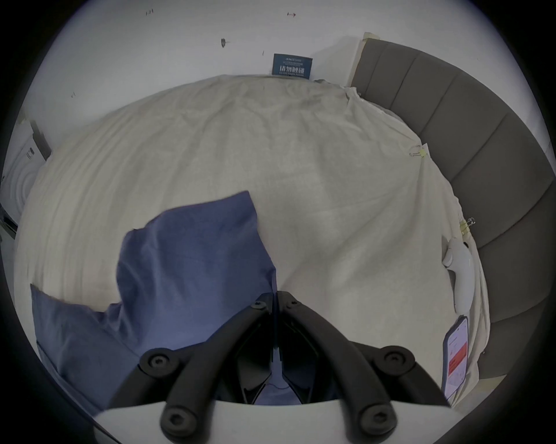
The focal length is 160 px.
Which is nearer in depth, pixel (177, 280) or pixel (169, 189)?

pixel (177, 280)

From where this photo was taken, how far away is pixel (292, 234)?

15.6 cm

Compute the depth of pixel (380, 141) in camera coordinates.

26.2 cm

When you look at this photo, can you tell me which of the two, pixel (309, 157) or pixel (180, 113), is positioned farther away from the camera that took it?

pixel (180, 113)

